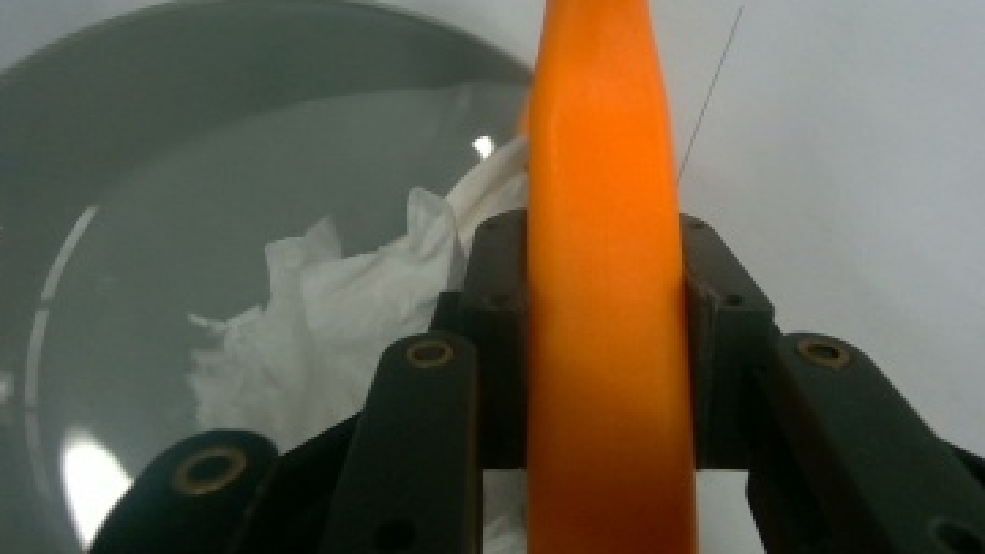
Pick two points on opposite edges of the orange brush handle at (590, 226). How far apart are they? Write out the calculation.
Physical size ≈ 2.2 cm
Opposite edges: (530, 226), (678, 226)
Size in pixels = 678 - 530 = 148 px
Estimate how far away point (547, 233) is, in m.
0.089
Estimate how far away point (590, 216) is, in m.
0.088
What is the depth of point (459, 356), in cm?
7.2
